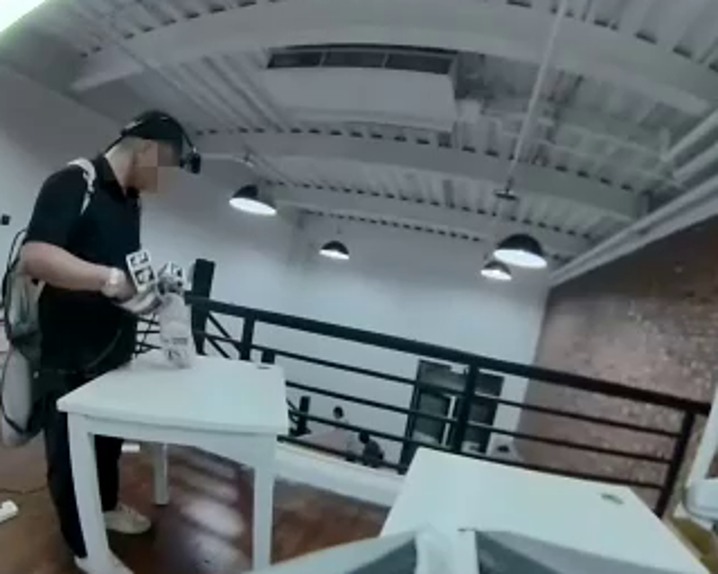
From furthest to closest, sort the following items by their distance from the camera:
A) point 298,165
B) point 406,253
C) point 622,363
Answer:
point 406,253 > point 298,165 > point 622,363

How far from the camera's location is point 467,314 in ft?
18.59

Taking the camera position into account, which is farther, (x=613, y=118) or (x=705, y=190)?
(x=613, y=118)

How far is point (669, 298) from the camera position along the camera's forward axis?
209.2cm

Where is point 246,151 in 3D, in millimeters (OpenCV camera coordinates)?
(-1357, -1618, 4115)

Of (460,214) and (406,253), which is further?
(406,253)

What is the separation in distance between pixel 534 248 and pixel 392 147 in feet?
6.07

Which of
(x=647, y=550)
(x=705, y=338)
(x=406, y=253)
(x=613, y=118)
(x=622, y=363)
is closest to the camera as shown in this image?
(x=647, y=550)

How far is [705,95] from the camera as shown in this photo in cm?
119.6

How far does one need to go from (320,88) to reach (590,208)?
8.998 feet

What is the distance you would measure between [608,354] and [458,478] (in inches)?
130.61

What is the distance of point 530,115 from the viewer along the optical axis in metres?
2.01

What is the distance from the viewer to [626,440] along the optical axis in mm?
2149

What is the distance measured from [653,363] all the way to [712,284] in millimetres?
856

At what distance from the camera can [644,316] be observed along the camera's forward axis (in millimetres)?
2416

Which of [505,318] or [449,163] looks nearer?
[449,163]

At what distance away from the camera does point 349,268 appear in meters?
6.35

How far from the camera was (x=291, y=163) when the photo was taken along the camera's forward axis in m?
4.91

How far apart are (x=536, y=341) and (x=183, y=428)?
5741 millimetres

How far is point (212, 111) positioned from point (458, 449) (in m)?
4.25

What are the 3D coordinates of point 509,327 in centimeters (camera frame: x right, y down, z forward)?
(258.1, 64.1, 543.1)

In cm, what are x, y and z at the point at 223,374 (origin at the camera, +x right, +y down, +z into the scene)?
(-53.0, 31.9, 128.2)

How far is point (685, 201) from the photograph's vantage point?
1.94 m
